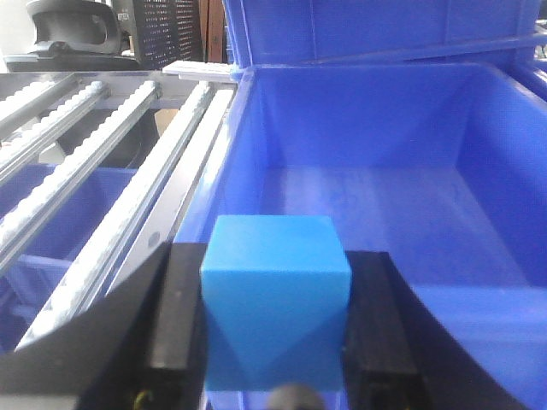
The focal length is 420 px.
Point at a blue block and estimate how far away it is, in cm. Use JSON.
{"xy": [276, 272], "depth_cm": 9.1}
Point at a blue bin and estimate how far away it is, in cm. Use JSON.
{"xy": [27, 285], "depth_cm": 82.3}
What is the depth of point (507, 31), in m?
0.607
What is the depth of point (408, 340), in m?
0.078
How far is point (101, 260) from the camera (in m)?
0.535
